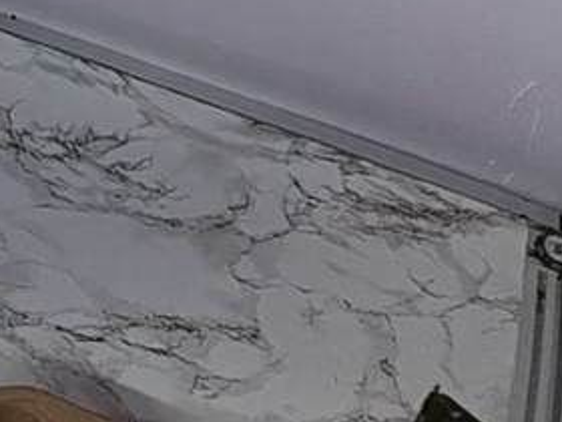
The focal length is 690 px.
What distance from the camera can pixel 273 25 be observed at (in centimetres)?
51.7

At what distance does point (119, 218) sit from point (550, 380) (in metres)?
0.330

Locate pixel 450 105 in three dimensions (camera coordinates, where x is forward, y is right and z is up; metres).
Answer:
(0.530, 0.134, 0.078)

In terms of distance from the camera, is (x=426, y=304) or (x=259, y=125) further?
(x=259, y=125)

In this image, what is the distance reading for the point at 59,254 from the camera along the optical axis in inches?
16.98

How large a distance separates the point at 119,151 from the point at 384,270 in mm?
209

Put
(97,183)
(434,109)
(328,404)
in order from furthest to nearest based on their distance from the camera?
1. (434,109)
2. (97,183)
3. (328,404)

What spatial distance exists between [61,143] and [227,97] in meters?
0.142

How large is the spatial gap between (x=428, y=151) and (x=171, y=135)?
0.212 metres

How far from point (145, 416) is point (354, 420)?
0.124 meters

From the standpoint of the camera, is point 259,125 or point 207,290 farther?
point 259,125

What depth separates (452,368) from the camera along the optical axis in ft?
1.465

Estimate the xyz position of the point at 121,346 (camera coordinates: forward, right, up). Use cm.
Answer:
(40.4, -9.3, -8.3)

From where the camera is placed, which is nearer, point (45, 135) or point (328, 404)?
point (328, 404)

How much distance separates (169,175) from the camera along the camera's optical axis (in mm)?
492

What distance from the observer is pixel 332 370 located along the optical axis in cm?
42.8

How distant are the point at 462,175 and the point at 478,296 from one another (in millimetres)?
113

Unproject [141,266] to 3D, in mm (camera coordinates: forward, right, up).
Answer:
(441, -89, -36)

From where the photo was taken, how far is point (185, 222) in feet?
1.546

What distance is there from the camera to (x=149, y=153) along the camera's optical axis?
0.499 m

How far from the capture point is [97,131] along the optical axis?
502 millimetres

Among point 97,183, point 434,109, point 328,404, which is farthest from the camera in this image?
point 434,109

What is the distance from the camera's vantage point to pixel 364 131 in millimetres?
569
